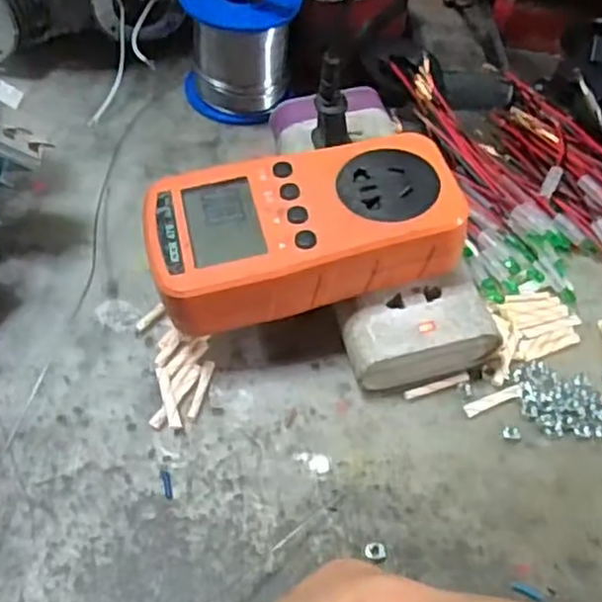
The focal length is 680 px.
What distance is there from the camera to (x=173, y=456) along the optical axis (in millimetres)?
271

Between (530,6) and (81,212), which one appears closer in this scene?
(81,212)

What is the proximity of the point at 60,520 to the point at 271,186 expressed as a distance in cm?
15.2

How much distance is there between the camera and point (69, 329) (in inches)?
11.95

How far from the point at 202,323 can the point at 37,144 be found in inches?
4.47

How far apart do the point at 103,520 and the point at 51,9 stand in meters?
0.32

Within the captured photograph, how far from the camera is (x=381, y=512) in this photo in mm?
263

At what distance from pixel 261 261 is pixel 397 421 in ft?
0.29

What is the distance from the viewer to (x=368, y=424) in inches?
11.25

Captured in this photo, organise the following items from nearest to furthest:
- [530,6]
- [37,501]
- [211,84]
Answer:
[37,501] < [211,84] < [530,6]

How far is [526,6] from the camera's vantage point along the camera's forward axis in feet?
1.47

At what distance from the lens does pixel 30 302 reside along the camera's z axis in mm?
312

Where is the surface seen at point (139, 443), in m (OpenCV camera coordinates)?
(-0.064, 0.057, 0.273)

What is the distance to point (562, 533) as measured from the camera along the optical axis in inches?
10.34

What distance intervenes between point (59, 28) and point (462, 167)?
0.843ft

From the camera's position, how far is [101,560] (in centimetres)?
24.5

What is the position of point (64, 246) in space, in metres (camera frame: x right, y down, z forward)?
(-0.116, -0.027, 0.335)

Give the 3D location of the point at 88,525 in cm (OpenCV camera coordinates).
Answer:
(-7.8, 8.2, 25.2)

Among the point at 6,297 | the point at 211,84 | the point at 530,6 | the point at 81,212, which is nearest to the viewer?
the point at 6,297

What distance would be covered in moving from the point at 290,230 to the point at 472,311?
8.4 centimetres

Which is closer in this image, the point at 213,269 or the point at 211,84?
the point at 213,269

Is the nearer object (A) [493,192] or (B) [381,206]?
(B) [381,206]

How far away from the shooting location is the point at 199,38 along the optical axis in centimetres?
37.9
